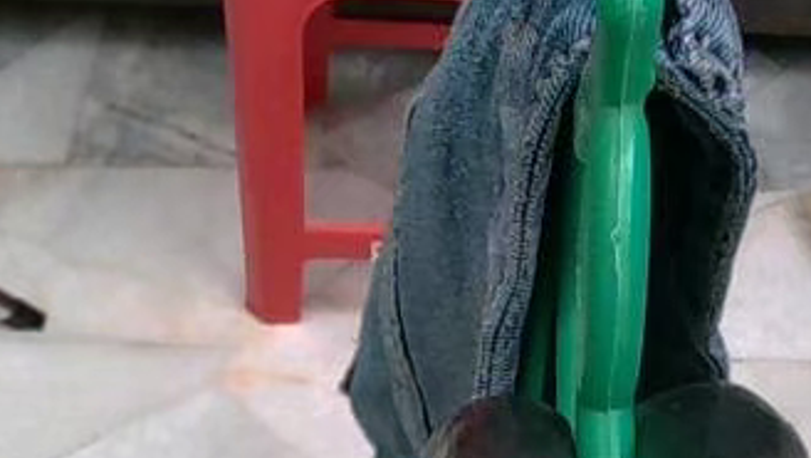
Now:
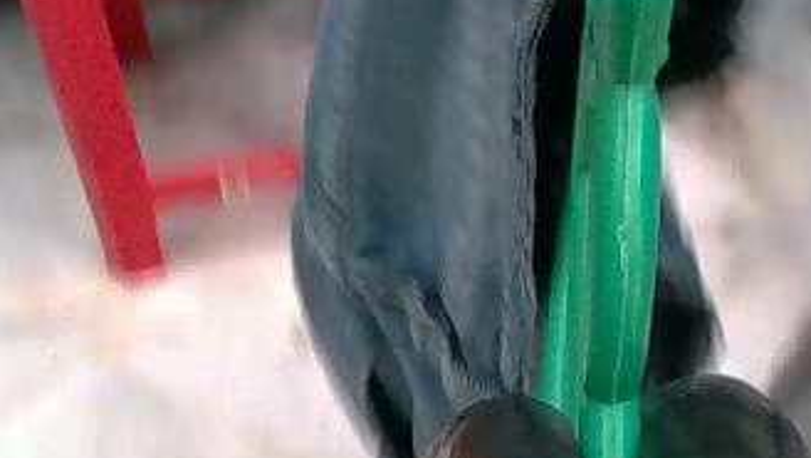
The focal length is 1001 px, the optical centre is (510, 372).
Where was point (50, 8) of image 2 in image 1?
[250, 52]
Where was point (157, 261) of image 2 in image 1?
[295, 307]
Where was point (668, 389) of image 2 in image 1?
on the gripper
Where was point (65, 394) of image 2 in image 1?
[182, 419]
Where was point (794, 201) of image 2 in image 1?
out of view
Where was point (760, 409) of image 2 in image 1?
on the gripper
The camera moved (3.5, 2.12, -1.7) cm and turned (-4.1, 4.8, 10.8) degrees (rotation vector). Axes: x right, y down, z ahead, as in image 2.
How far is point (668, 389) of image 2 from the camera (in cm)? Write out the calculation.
In image 1: it moves with the camera, so can't triangulate
Depth by eye ≈ 9.0 cm
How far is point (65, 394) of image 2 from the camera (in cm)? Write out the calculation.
In image 1: (182, 419)
Lens distortion: small
With the camera's turn undone = (182, 419) rotated by (4.1, -4.8, -10.8) degrees = (96, 418)
Parallax in x = 96 - 65 = 31 px
Pixels from centre = 96 - 510 = -414 px
Depth = (focal length × move right - pixels from centre × move ahead) / parallax = (1001 × 3.5 - (-414) × (-1.7)) / 31 = (3503.5 - 703.8) / 31 = 2799.7 / 31 = 90.3 cm
